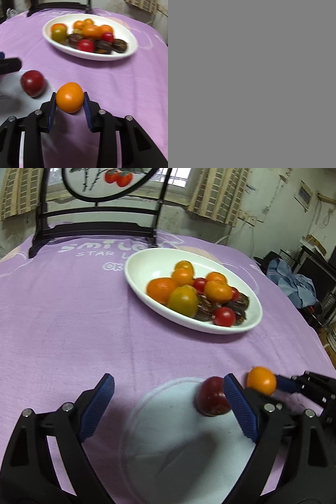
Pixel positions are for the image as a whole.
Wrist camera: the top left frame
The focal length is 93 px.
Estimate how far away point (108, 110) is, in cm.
11.8
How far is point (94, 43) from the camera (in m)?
0.167
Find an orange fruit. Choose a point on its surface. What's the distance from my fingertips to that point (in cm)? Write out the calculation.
Where the fingertips would meet: pixel (71, 97), depth ≈ 12.9 cm
Orange fruit: pixel (69, 97), depth ≈ 9.7 cm
Forward = object depth - fingertip depth = 9.7 - 12.9 = -3.2 cm
Right of the fingertips ≈ -0.2 cm
Down from the fingertips ≈ -0.9 cm
Total distance = √(forward² + right² + down²) = √((-3.2)² + (-0.2)² + (-0.9)²) = 3.3 cm
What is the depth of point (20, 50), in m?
0.206
